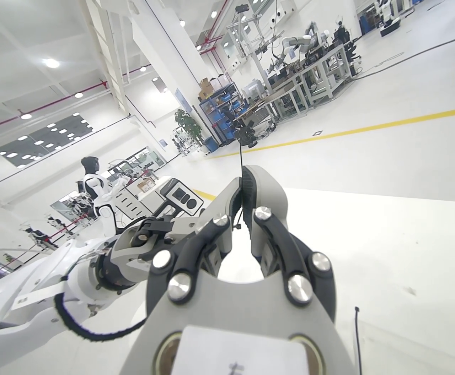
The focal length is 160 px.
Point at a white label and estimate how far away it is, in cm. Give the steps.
Location: (206, 351)
Endpoints: (177, 350), (304, 350)
Size in the image = 304 − 177 = 127 px
Physical size ≈ 3.5 cm
Depth = focal length × physical size ÷ size in the image = 160 × 3.5 ÷ 127 = 4.4 cm
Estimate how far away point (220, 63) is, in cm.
611.6
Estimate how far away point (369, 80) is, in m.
2.991
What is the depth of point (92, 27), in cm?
398.2
